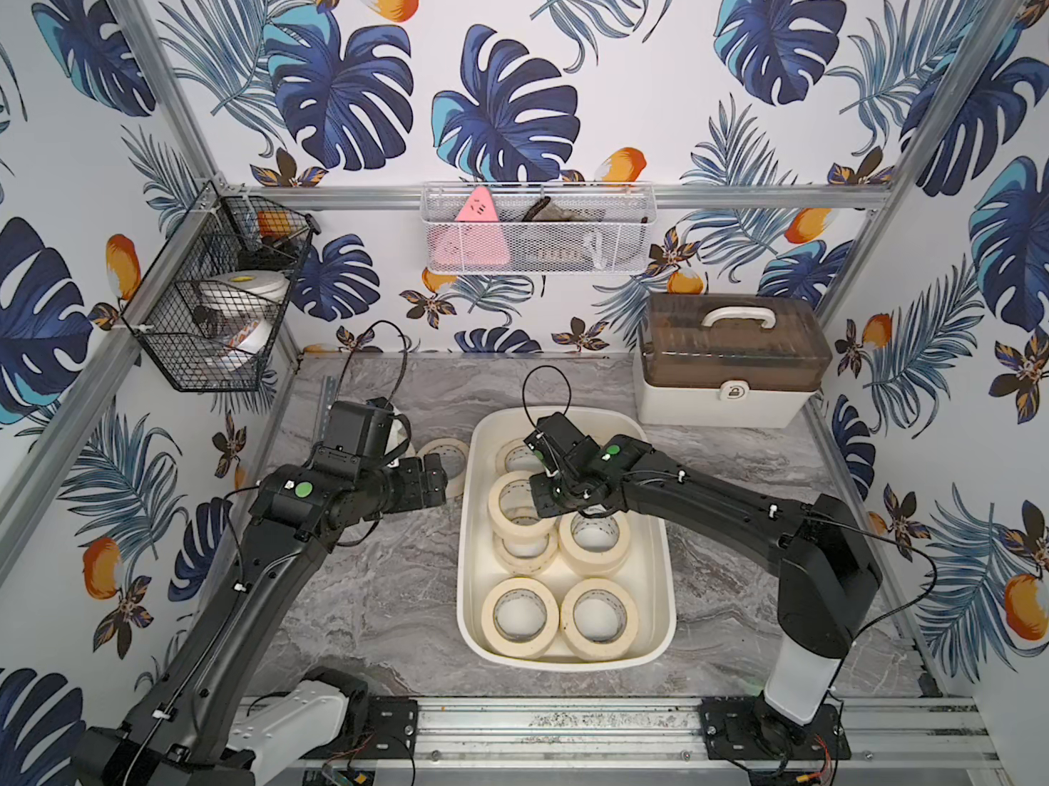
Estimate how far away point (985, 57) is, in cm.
77.1
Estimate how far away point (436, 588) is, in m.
0.894
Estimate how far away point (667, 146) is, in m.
0.900
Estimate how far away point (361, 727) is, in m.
0.690
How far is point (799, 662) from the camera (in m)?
0.568
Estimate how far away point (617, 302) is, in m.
1.152
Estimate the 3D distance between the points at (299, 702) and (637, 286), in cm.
93.4
